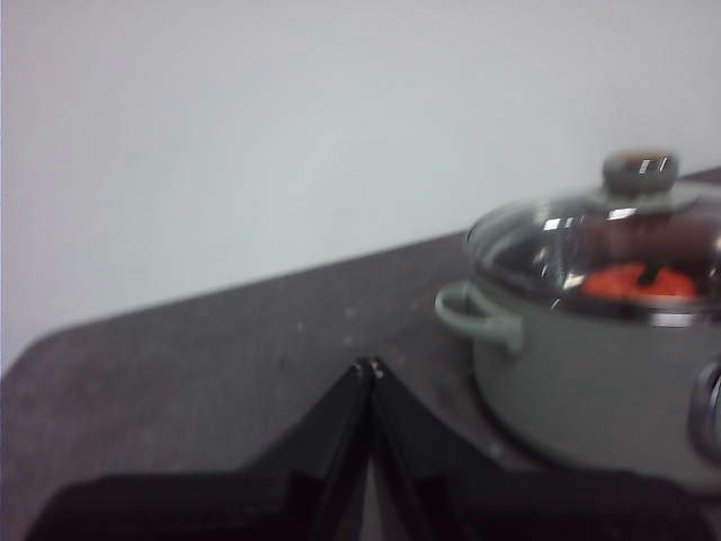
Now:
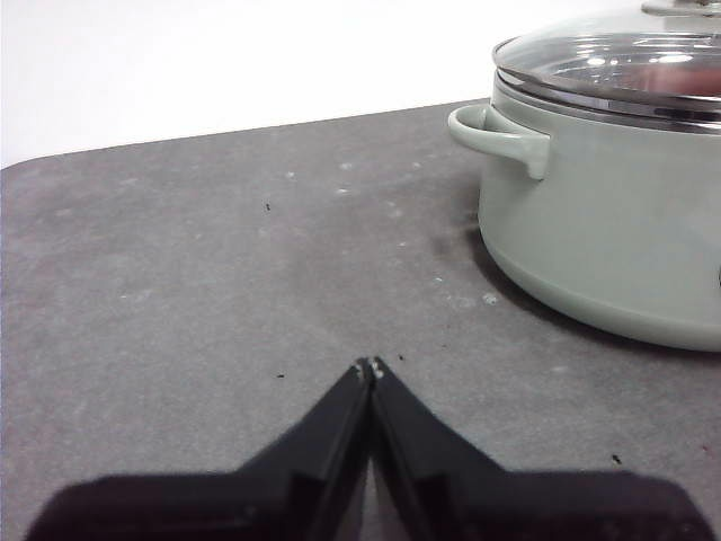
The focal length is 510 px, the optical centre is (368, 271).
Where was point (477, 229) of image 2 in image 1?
[475, 373]
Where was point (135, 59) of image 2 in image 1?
[156, 232]
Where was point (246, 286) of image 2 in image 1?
hidden
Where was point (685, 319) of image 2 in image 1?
[667, 473]
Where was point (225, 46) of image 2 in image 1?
[235, 213]
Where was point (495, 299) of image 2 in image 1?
[499, 449]
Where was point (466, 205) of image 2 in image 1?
[464, 348]
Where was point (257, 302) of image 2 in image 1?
hidden
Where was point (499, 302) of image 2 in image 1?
[503, 452]
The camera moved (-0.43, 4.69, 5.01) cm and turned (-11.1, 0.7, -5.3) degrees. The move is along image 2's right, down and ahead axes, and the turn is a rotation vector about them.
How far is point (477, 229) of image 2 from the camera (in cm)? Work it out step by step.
Same point in image 1: (475, 373)
Lens distortion: small
Without the rotation = (475, 373) rotated by (11.1, -0.7, 5.3) degrees = (461, 282)
Shift in y = 282 - 229 = 53 px
Pixels from centre = 282 - 271 = 11 px
Depth = (focal length * move down - pixels from centre * move ahead) / shift = (510 * 4.69 - 11 * 5.01) / 53 = (2391.9 - 55.11) / 53 = 2336.79 / 53 = 44.1 cm
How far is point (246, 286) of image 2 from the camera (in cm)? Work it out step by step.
Same point in image 1: hidden, so can't triangulate
Estimated depth ≈ 39.1 cm
